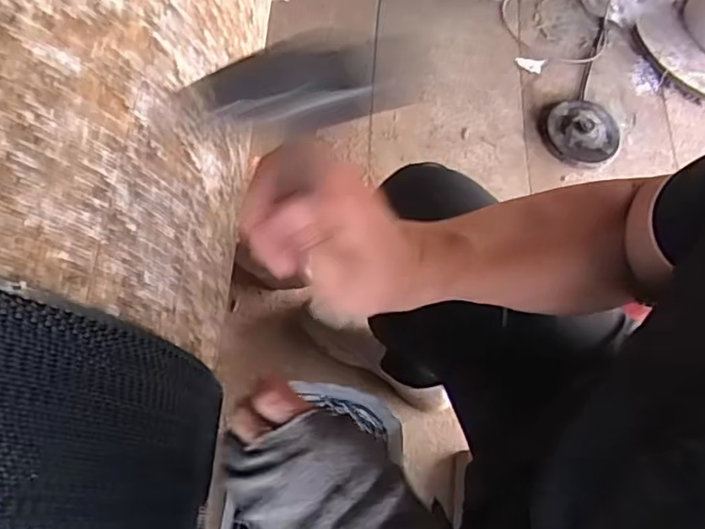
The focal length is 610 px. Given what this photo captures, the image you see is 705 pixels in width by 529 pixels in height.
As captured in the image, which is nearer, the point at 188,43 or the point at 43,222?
the point at 43,222

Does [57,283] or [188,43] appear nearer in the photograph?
[57,283]

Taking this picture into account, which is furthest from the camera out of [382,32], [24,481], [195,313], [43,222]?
[382,32]

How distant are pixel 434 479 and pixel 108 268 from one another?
66.9cm

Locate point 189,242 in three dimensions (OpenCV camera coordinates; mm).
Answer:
(-123, -17, 463)

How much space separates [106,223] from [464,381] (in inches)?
14.04

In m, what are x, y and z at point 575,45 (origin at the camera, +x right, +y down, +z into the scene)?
(0.467, -0.458, 1.260)

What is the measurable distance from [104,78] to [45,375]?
0.196m

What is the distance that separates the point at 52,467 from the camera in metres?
0.324

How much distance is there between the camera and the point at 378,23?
4.257 feet

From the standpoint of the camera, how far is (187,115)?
46.9cm

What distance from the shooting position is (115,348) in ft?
1.223

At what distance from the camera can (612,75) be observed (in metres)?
1.220

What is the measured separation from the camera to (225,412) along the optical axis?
90.5 cm

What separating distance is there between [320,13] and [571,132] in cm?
57.1

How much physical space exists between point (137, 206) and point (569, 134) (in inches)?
37.36

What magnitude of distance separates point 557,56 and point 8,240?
3.837ft

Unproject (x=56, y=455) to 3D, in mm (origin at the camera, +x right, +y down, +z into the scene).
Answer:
(-157, 101, 328)

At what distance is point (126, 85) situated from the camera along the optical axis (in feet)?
1.372

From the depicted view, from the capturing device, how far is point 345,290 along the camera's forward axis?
34.5 centimetres

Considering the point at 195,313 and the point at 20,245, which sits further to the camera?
the point at 195,313

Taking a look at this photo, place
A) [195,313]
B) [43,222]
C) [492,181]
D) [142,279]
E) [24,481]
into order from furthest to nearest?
[492,181] > [195,313] > [142,279] > [43,222] > [24,481]

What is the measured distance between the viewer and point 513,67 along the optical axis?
4.048 ft
